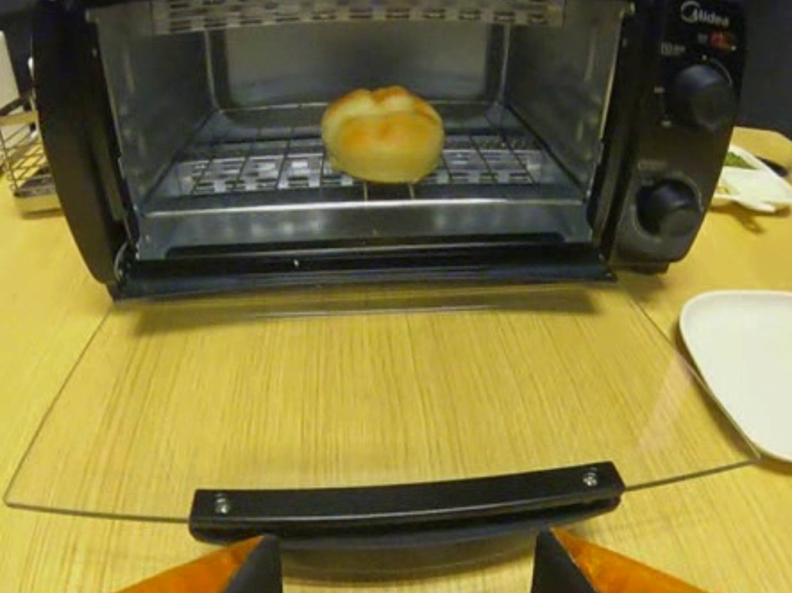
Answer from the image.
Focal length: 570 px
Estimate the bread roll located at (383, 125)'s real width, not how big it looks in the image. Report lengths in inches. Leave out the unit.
2.3
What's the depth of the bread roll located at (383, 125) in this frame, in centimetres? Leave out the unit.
26.2
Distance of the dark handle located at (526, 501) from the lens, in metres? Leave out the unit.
0.160
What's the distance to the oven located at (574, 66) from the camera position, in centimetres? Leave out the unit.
26.8
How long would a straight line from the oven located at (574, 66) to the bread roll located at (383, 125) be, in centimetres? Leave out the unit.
10.8
